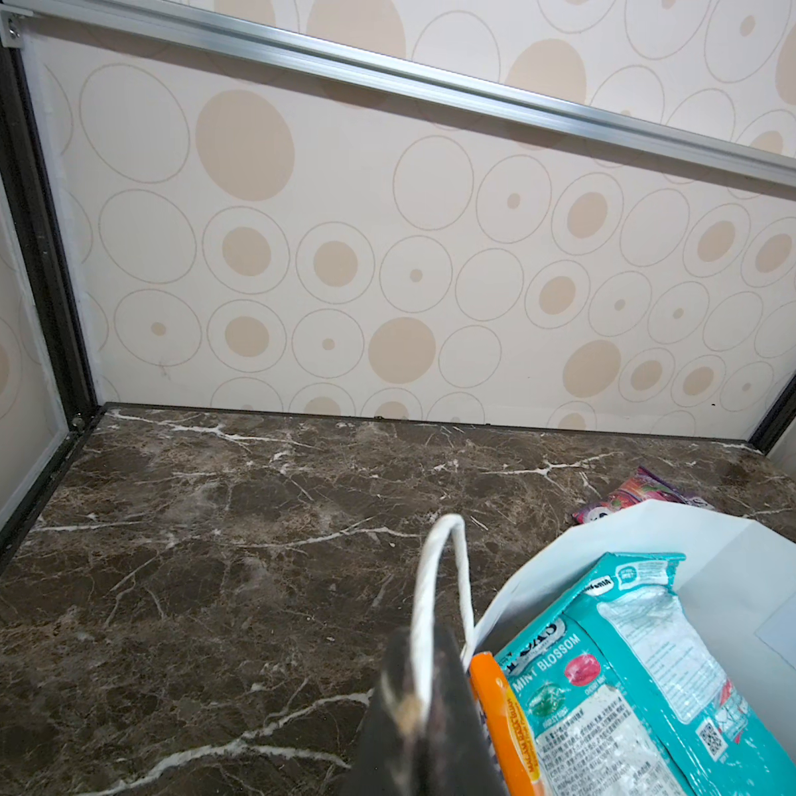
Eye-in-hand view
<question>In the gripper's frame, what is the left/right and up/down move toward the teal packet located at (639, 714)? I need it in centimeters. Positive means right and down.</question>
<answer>10.2, 12.3</answer>
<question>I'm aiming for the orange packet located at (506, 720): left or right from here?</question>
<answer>right</answer>
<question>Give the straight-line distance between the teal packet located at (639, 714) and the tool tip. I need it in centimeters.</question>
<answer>16.9</answer>
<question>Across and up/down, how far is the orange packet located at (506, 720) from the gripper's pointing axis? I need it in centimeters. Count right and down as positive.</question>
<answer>3.6, 9.6</answer>
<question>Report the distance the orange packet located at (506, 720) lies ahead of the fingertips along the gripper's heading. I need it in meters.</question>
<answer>0.041</answer>
